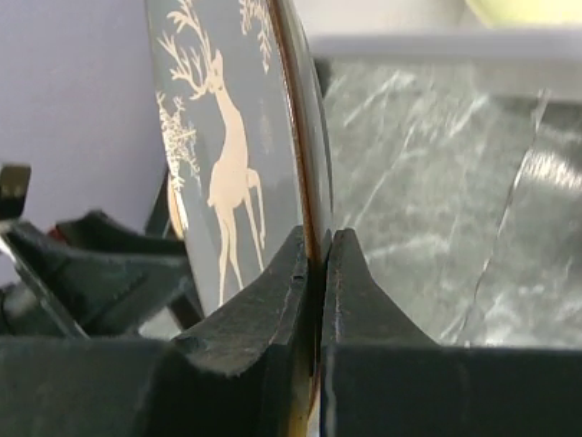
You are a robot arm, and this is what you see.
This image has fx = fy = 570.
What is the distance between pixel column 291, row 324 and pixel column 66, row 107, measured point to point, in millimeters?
Around 709 millimeters.
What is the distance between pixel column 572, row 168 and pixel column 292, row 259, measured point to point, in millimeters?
Around 274 millimeters.
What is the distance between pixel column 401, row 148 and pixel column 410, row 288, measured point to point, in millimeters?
Around 111 millimeters.
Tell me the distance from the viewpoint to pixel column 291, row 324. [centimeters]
Around 8.6 centimeters.
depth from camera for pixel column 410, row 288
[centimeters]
Around 42.3 centimeters.
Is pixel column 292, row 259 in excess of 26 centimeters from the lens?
No.
